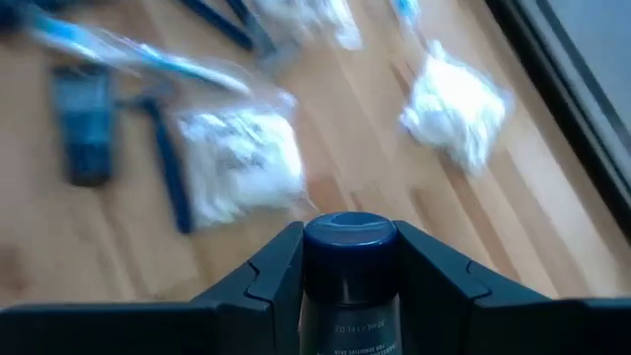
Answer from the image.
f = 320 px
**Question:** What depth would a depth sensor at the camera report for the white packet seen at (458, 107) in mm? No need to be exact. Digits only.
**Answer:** 278

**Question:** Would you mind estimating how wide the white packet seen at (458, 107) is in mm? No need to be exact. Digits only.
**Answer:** 89

